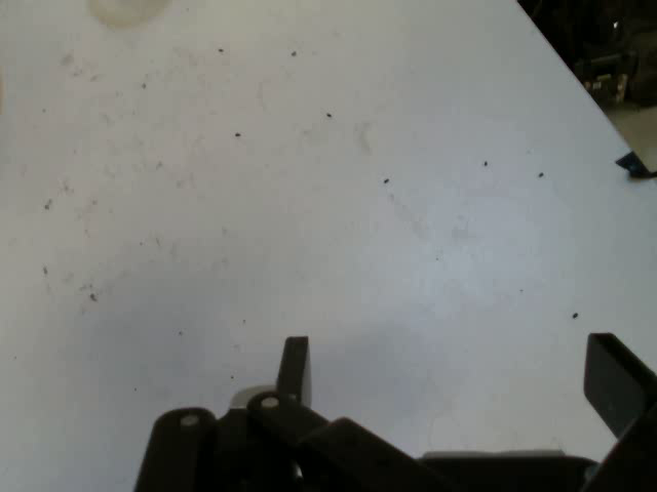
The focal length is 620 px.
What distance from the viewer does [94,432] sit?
0.344 meters

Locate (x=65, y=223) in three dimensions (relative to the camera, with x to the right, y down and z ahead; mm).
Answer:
(-160, -14, 380)

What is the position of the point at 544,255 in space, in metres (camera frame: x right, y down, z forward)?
(0.111, 0.005, 0.322)

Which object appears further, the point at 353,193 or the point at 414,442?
the point at 353,193

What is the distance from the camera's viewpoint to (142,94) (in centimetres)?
39.3

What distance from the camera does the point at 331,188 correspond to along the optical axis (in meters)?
0.353

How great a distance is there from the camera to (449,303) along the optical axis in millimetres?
325

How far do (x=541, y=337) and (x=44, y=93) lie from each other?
0.338 meters

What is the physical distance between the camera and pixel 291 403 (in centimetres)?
13.1

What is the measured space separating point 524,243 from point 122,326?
0.744ft

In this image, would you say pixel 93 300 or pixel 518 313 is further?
pixel 93 300

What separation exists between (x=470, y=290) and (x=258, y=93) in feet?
0.568

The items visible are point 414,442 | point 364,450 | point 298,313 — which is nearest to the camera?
point 364,450

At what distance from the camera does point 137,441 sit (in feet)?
1.111

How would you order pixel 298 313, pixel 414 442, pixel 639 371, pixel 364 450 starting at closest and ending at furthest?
pixel 364 450 → pixel 639 371 → pixel 414 442 → pixel 298 313

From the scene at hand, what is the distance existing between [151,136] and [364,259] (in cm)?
15.6

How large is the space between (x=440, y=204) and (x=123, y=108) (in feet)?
0.682

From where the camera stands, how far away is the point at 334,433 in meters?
0.112

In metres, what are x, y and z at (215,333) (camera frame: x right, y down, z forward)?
(-0.063, 0.048, 0.345)

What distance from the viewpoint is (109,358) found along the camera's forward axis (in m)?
0.353

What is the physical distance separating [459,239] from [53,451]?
0.251 m

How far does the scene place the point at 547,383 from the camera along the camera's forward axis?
1.004 ft

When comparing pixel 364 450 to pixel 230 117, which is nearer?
pixel 364 450
